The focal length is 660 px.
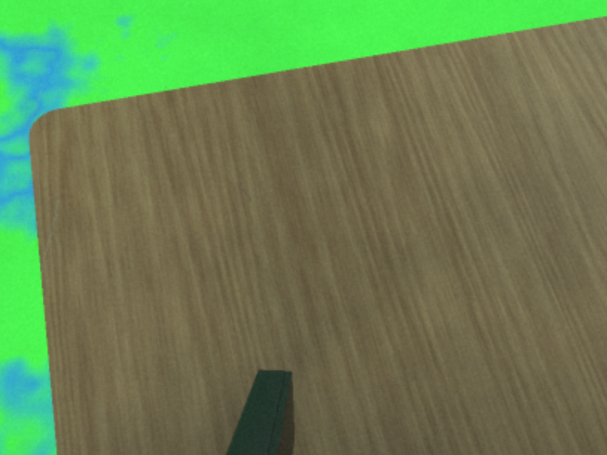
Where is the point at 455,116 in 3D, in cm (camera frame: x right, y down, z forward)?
(4.9, -3.6, 20.8)

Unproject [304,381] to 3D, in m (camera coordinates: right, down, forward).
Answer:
(0.000, 0.040, 0.172)

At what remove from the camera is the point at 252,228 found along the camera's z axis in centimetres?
19.1

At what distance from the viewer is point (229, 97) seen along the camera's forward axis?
210mm

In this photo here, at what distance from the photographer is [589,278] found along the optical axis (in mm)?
185

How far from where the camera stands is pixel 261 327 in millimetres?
178

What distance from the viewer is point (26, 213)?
0.19 meters

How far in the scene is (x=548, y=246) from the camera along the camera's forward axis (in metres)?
0.19

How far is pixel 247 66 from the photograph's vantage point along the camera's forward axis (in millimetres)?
215

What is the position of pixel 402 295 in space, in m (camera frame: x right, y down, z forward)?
(0.028, 0.019, 0.182)

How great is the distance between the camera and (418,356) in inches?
6.89

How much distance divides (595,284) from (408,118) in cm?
7.6

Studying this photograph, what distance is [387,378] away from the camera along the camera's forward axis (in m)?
0.17
